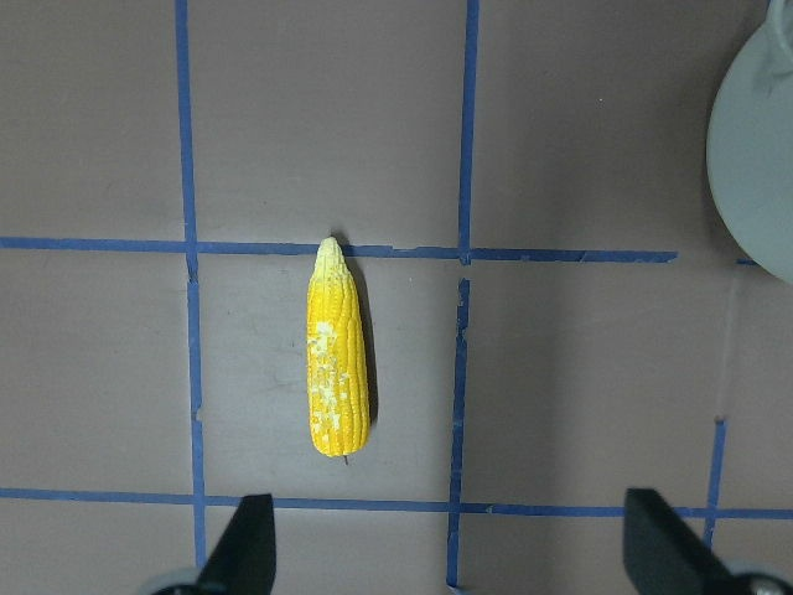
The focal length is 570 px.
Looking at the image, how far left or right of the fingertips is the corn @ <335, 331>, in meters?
0.068 m left.
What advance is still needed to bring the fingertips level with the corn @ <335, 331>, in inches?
~12.2 in.
